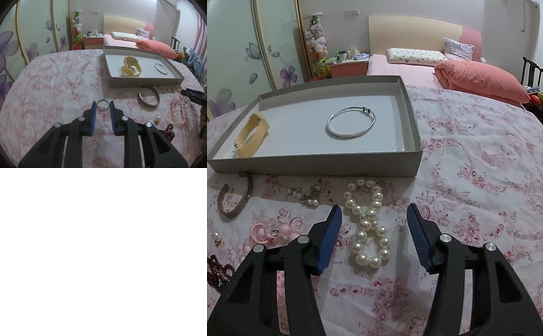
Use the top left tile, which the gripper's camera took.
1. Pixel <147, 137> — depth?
49 millimeters
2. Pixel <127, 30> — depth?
1667 millimeters
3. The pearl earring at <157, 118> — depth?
127 millimeters
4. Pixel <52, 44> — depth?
1013 millimeters
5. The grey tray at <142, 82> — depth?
185 millimeters
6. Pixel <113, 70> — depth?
239 millimeters
